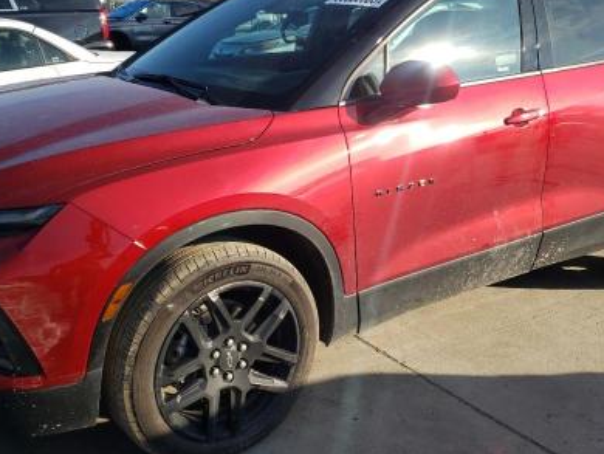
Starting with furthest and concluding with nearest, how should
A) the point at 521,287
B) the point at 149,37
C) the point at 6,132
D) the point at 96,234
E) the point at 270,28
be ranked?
the point at 149,37, the point at 521,287, the point at 270,28, the point at 6,132, the point at 96,234

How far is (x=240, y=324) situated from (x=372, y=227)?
65 centimetres

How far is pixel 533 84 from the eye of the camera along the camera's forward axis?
3.35 m

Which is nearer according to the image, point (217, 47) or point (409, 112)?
point (409, 112)

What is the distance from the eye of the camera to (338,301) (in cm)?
289

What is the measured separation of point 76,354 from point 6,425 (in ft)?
1.01

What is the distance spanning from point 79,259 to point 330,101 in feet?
3.74

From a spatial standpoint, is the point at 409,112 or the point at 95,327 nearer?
the point at 95,327

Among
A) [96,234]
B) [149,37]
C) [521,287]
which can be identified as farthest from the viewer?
[149,37]

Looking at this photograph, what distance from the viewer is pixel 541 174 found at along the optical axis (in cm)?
340

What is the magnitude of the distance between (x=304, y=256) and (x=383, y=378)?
0.83m

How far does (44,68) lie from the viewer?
21.0ft

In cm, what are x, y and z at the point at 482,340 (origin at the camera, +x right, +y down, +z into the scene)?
(89, 56, 367)

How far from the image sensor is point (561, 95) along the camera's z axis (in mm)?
3418

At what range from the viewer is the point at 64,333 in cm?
225

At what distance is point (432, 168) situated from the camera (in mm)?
2987

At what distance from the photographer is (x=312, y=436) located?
9.54ft

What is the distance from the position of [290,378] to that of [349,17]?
5.01 ft

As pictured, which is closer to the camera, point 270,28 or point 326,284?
point 326,284

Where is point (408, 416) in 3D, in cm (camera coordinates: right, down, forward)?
(43, 77, 304)

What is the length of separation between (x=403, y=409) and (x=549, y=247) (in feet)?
3.80

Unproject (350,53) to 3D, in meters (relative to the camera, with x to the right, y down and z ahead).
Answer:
(0.20, -0.69, 2.89)

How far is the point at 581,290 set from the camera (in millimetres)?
4296
